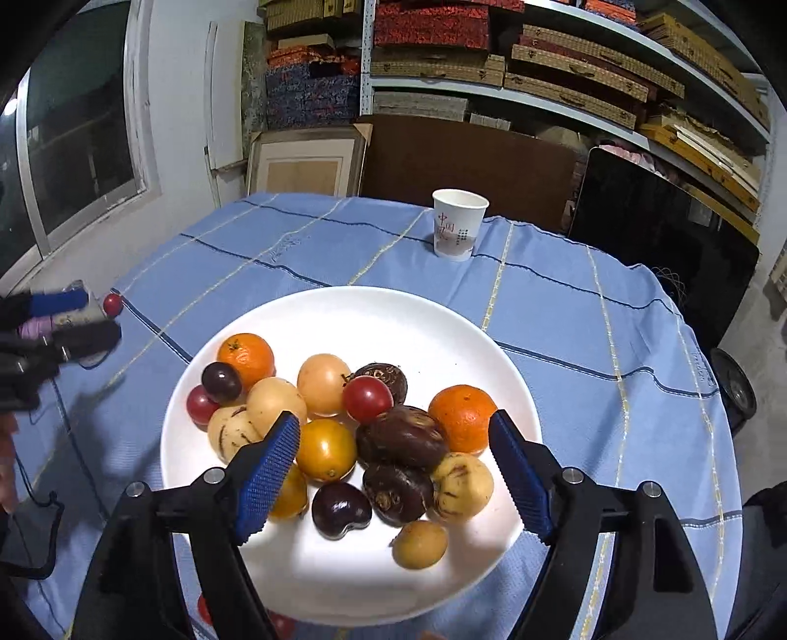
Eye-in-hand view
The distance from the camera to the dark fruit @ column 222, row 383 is 16 centimeters.
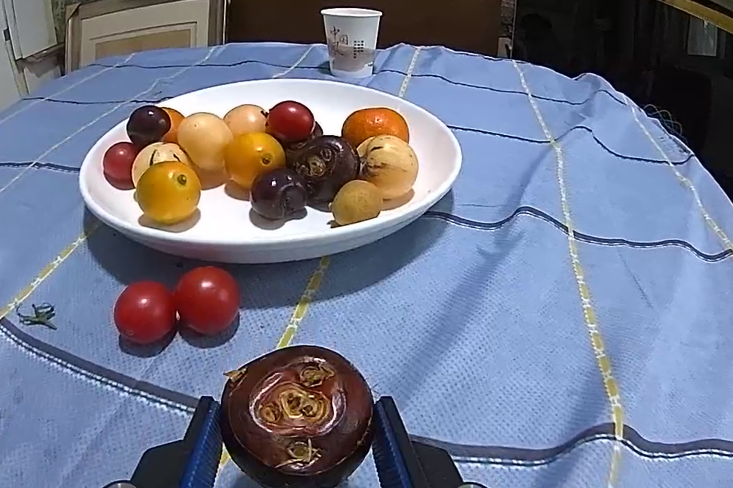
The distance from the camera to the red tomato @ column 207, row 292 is 20 centimeters.
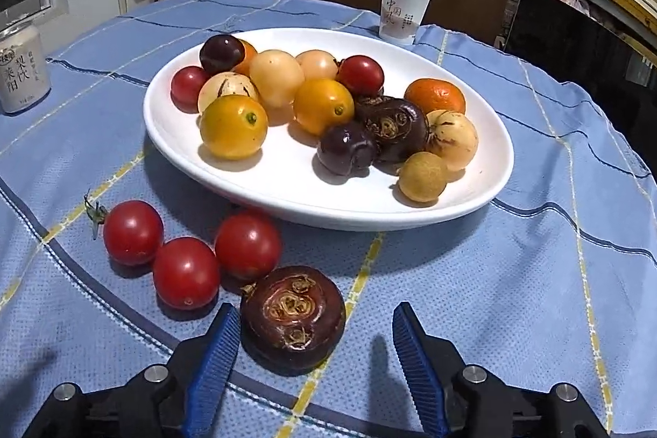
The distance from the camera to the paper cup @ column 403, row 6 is 37 centimeters.
